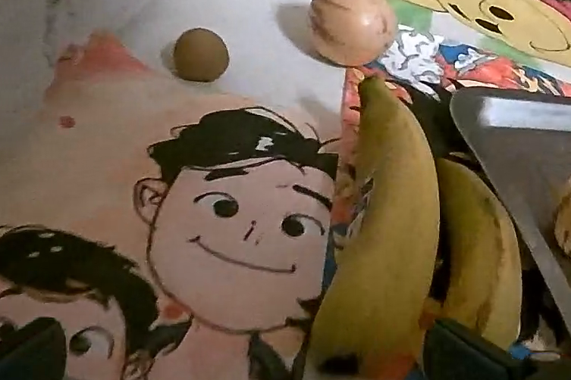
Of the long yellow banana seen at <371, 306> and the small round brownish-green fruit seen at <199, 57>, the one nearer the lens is the long yellow banana.
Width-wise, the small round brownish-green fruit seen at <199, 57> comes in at 2.8cm.
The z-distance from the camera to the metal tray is 30.5cm.
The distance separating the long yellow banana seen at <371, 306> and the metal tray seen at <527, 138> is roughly 19.9cm.
